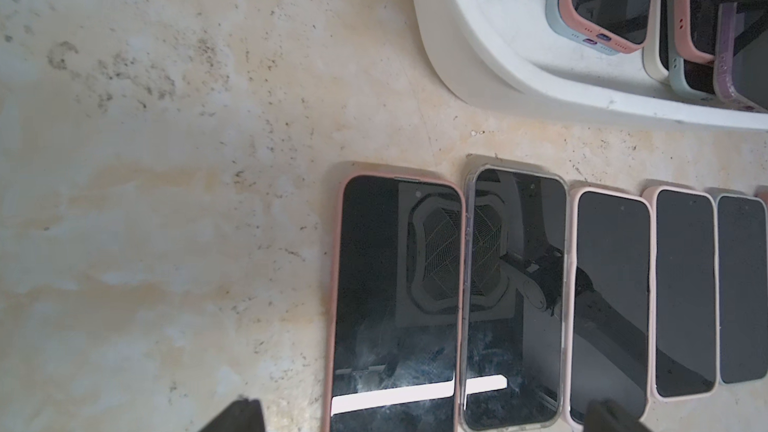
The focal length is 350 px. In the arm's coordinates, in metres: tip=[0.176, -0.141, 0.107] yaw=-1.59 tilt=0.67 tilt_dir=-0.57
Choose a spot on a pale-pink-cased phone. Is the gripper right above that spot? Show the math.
Pale-pink-cased phone: pixel (590, 188)
Where the gripper would land: (344, 329)
Offset right in the picture ≈ 0.166 m
Offset up in the picture ≈ 0.075 m
Picture right, in the arm's axes = (cos(yaw), sin(yaw)) = (cos(-1.59), sin(-1.59)) = (-0.019, -1.000)
Picture up, in the arm's axes = (-sin(yaw), cos(yaw)) = (1.000, -0.019)
Move = offset right × picture right + offset up × picture up = 0.166 × (-0.019, -1.000) + 0.075 × (1.000, -0.019) = (0.072, -0.167) m
Goal = tip + move = (0.176, -0.141) + (0.072, -0.167) = (0.248, -0.308) m
Distance to move = √(0.072² + (-0.167)²) = 0.182 m
Lined up (within 0.02 m)? 0.182 ≥ 0.02, so no
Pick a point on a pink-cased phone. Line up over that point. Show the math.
Pink-cased phone: pixel (396, 173)
Where the gripper would land: (344, 329)
Offset right in the picture ≈ 0.027 m
Offset up in the picture ≈ 0.076 m
Picture right, in the arm's axes = (cos(yaw), sin(yaw)) = (cos(-1.59), sin(-1.59)) = (-0.019, -1.000)
Picture up, in the arm's axes = (-sin(yaw), cos(yaw)) = (1.000, -0.019)
Move = offset right × picture right + offset up × picture up = 0.027 × (-0.019, -1.000) + 0.076 × (1.000, -0.019) = (0.075, -0.028) m
Goal = tip + move = (0.176, -0.141) + (0.075, -0.028) = (0.251, -0.169) m
Distance to move = √(0.075² + (-0.028)²) = 0.080 m
Lined up to begin with (within 0.02 m)? 0.080 ≥ 0.02, so no
